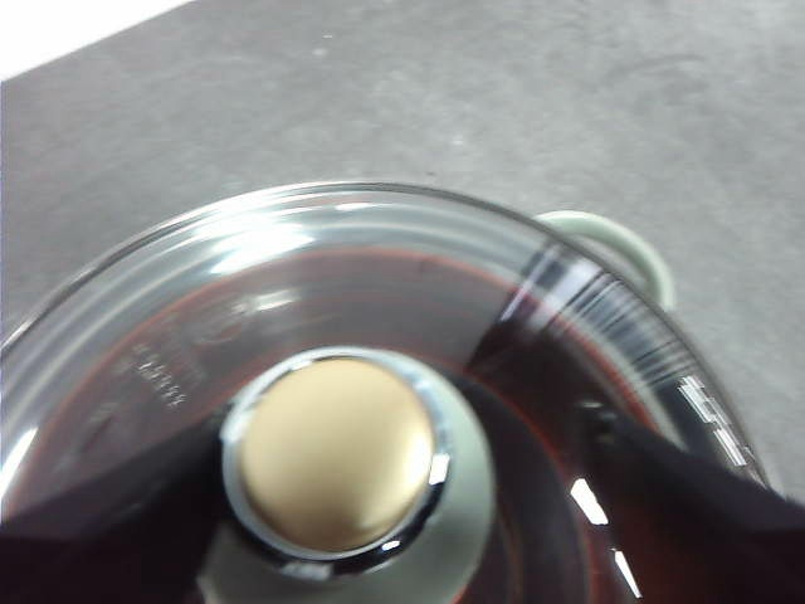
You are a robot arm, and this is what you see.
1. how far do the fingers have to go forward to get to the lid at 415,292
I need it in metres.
~0.089m.
